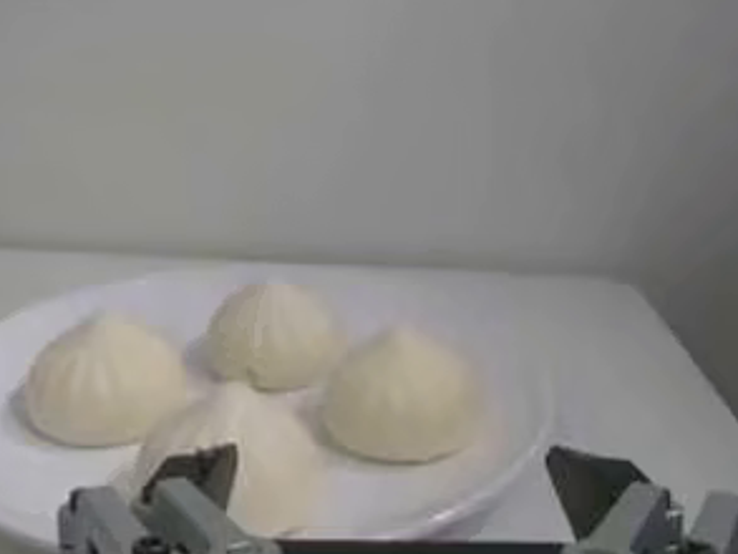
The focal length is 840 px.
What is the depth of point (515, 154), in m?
0.655
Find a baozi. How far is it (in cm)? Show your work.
Location: (401, 394)
Endpoints: (323, 394), (482, 394)
Apparent span = 482 - 323 = 159 px
Real span ≈ 7.6 cm
Distance = focal length * real span / apparent span = 840 * 7.6 / 159 = 40.2 cm
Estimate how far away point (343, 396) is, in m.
0.398
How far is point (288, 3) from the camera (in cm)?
62.4
